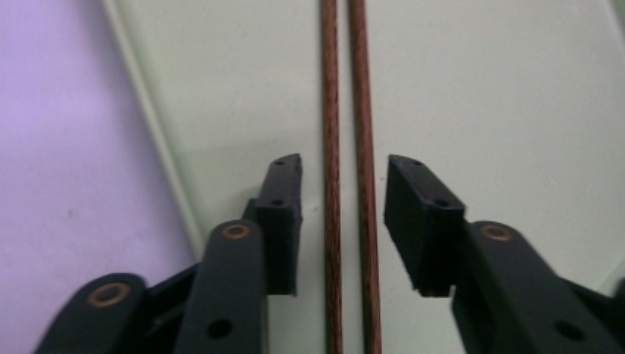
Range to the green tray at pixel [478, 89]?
~6.9 in
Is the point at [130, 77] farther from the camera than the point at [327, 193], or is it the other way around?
The point at [327, 193]
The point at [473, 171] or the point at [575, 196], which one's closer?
The point at [473, 171]
